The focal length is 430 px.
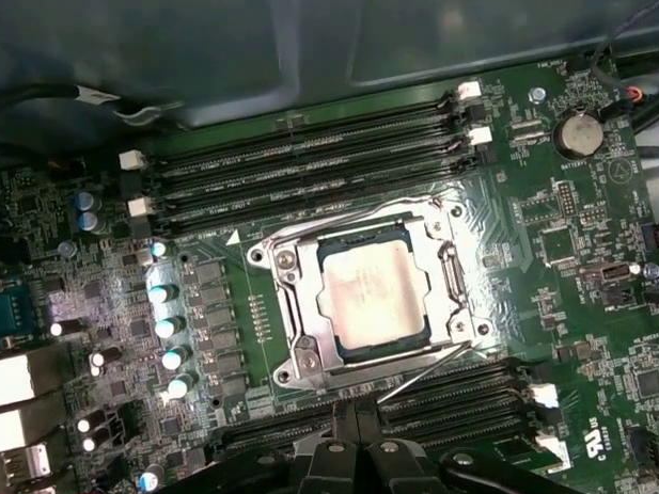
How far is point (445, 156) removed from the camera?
7.73 inches

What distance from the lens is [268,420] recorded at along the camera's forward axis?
18.8 cm

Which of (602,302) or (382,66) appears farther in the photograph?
(602,302)

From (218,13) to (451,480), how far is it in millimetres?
140

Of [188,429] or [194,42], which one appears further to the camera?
[188,429]

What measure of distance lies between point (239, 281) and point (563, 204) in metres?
0.16

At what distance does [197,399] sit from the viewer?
0.618ft

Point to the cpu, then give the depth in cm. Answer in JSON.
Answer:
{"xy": [370, 288], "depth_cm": 18.8}

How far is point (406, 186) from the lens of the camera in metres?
0.20

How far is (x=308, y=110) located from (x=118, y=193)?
95 mm

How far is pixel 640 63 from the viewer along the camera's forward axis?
224 mm

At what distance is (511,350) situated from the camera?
19.7cm

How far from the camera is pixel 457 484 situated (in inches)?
3.81

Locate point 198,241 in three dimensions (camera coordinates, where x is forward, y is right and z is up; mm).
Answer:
(192, -60, 2)

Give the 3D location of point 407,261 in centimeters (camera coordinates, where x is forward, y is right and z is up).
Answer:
(18.9, 3.5, -0.7)

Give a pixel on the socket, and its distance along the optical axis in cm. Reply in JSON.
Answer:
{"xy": [293, 361], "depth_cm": 18.6}

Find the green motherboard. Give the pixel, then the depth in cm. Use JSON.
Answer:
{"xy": [586, 258], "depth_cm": 20.2}

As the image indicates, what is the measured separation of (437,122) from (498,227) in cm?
5.7

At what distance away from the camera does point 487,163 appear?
183 mm
